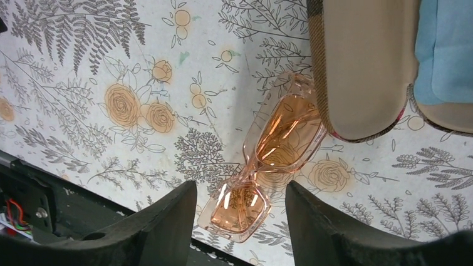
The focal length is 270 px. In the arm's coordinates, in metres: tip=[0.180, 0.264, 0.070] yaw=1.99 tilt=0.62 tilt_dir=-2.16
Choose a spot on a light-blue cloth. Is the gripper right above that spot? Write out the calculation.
Light-blue cloth: pixel (460, 29)
Going straight down, the gripper lands at: (271, 148)
Offset right in the picture ≈ 0.099 m
Offset up in the picture ≈ 0.080 m
Picture right, in the arm's axes = (cos(yaw), sin(yaw)) = (cos(1.99), sin(1.99)) = (-0.407, 0.913)
Picture up, in the arm's axes = (-sin(yaw), cos(yaw)) = (-0.913, -0.407)
Move = offset right * picture right + offset up * picture up = 0.099 * (-0.407, 0.913) + 0.080 * (-0.913, -0.407) = (-0.113, 0.058) m
Goal = tip + move = (0.180, 0.264) + (-0.113, 0.058) = (0.067, 0.322) m
Distance to move = sqrt((-0.113)^2 + 0.058^2) = 0.127 m
Lined up (within 0.02 m)? 0.127 >= 0.02, so no
